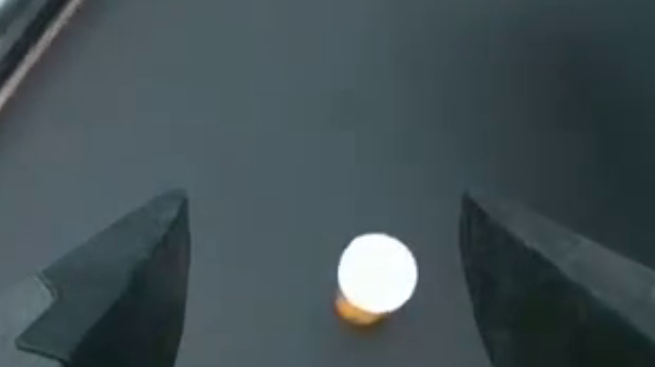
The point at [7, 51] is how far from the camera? Approximately 31.1 cm.
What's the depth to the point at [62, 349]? Approximately 6.1 cm.
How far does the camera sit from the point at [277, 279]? Roughly 30.3 cm from the viewpoint.
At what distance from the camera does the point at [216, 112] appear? Its depth is about 32.5 cm.
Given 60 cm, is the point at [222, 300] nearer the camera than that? yes
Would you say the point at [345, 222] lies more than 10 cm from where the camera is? yes
